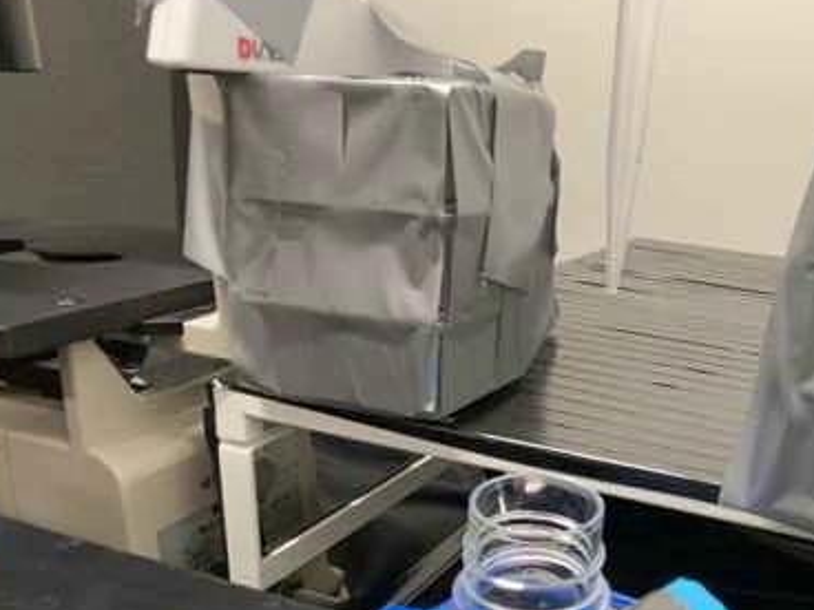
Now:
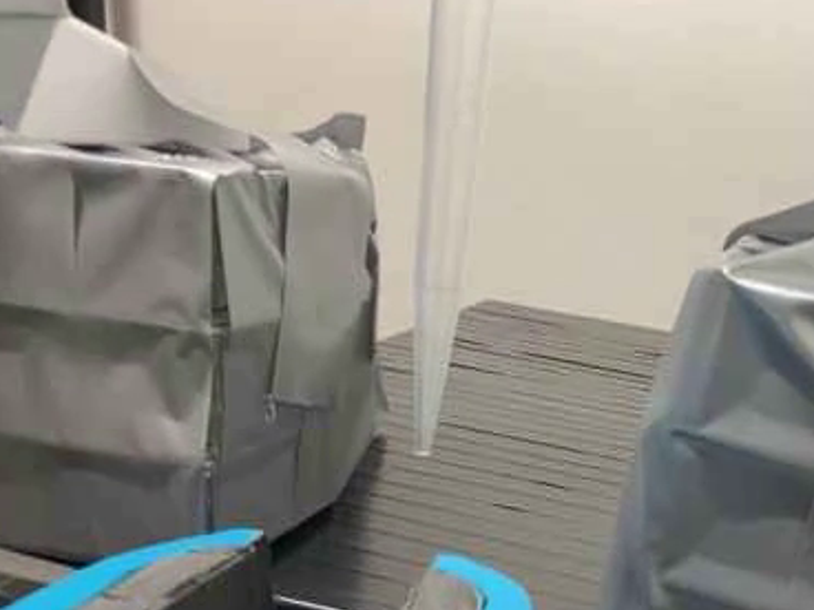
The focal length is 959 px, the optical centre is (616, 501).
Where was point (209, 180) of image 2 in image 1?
[444, 92]
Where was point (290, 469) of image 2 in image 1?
[493, 340]
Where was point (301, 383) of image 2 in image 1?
[505, 266]
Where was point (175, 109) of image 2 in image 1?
[406, 45]
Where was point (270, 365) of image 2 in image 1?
[483, 249]
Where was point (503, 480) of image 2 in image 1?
[658, 367]
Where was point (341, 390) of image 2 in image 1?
[532, 278]
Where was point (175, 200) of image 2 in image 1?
[419, 110]
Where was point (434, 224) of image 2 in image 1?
[623, 107]
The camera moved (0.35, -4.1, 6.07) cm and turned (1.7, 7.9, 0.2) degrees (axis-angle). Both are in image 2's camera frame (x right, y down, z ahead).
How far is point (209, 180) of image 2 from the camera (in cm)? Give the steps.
In image 1: (444, 92)
Lens distortion: small
Corrected for the turn = (444, 92) rotated by (-1.7, -7.9, -0.2) degrees = (305, 112)
Shift in x = 305 - 209 = 96 px
Pixels from centre = 305 - 616 = -311 px
Depth = (focal length * move right - pixels from centre * move ahead) / shift = (959 * 0.35 - (-311) * 6.07) / 96 = (335.65 - (-1887.77)) / 96 = 2223.42 / 96 = 23.2 cm
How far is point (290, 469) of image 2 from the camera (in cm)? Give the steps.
In image 1: (493, 340)
Lens distortion: small
Corrected for the turn = (493, 340) rotated by (-1.7, -7.9, -0.2) degrees = (356, 366)
Shift in y = 366 - 469 = -103 px
Pixels from centre = 366 - 501 = -135 px
Depth = (focal length * move down - pixels from centre * move ahead) / shift = (959 * (-4.1) - (-135) * 6.07) / (-103) = (-3931.9 - (-819.45)) / (-103) = -3112.45 / (-103) = 30.2 cm
